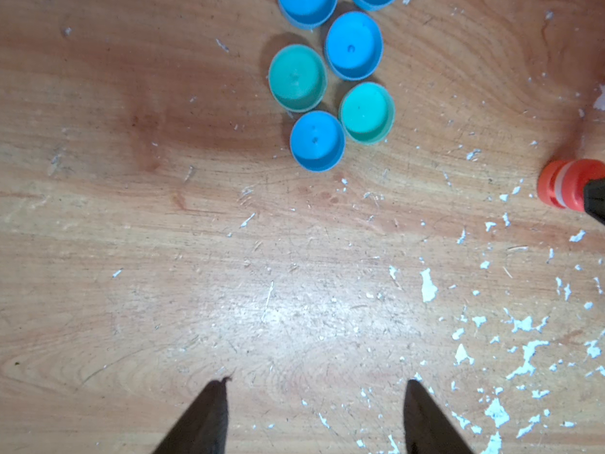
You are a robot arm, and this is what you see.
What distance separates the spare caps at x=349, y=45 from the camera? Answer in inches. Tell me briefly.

The spare caps at x=349, y=45 is at a depth of 5.8 in.

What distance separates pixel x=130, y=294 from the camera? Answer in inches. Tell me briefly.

Pixel x=130, y=294 is at a depth of 6.5 in.

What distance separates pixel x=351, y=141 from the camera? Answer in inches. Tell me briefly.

Pixel x=351, y=141 is at a depth of 6.4 in.

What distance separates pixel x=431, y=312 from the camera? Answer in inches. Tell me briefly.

Pixel x=431, y=312 is at a depth of 7.7 in.

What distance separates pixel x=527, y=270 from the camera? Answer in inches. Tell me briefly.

Pixel x=527, y=270 is at a depth of 7.9 in.

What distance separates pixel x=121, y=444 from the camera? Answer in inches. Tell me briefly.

Pixel x=121, y=444 is at a depth of 7.3 in.

